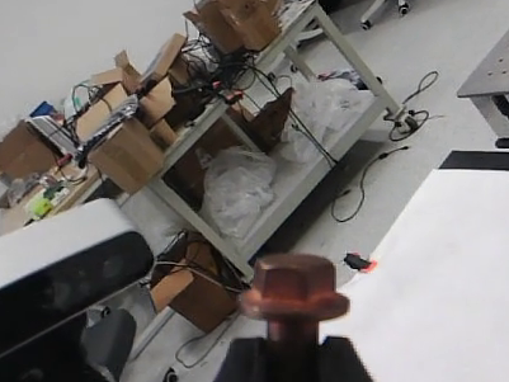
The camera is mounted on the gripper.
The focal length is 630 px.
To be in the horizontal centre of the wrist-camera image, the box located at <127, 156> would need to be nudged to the right.
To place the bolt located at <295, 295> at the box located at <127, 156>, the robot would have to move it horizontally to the left in the image.
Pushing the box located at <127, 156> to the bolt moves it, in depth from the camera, closer
